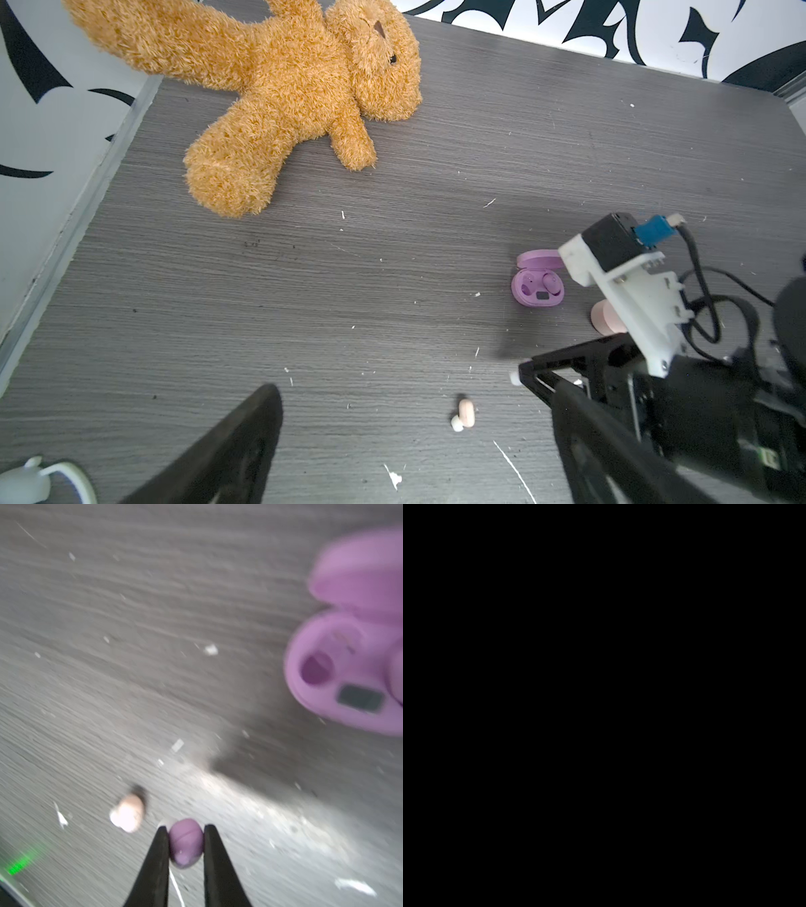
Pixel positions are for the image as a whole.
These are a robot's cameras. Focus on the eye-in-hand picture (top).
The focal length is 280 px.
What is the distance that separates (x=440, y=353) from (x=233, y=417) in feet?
0.786

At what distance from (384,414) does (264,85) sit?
328mm

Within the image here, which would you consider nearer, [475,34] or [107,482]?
[107,482]

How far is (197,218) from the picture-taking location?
305 millimetres

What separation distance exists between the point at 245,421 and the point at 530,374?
0.742 ft

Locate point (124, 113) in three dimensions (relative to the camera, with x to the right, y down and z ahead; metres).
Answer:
(-0.398, -0.162, 0.387)

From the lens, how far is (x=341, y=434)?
0.835 feet

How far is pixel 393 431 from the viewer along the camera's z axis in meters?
0.261

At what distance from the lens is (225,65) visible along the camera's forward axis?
0.262m

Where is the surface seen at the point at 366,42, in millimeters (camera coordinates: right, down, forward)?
(-50, -198, 300)

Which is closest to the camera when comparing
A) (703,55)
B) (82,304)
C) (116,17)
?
(116,17)

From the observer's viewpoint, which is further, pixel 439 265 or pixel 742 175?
pixel 742 175

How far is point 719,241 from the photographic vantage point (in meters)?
0.416

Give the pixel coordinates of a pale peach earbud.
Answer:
(466, 412)

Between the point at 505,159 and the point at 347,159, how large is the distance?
8.87 inches

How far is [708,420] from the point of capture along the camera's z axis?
0.469 ft

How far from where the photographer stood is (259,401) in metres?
0.085

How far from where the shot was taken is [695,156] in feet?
1.582
